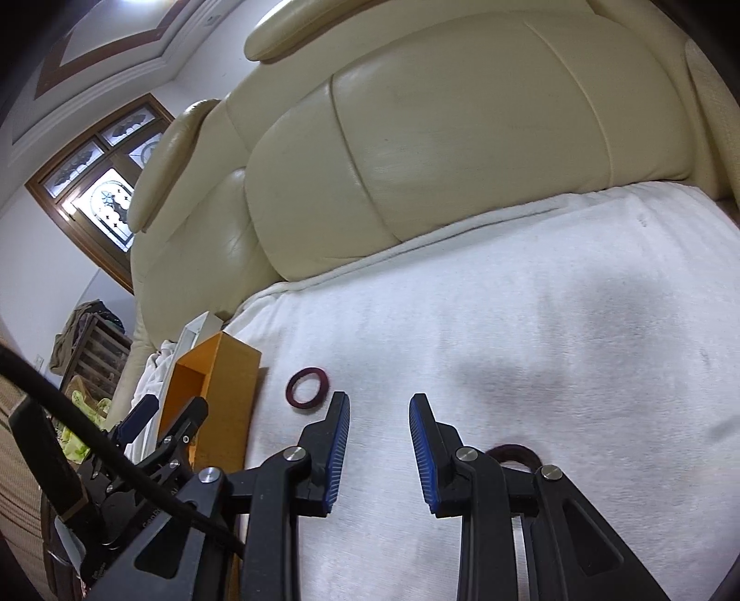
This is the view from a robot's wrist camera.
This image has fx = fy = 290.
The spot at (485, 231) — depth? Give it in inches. 10.4 in
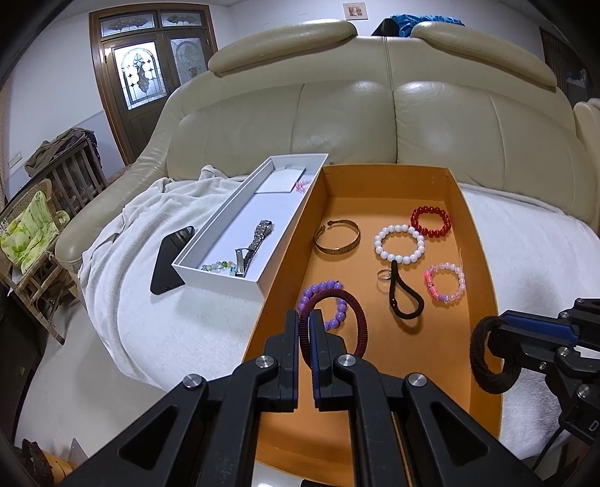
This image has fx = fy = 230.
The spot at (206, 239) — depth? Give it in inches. 12.8 in
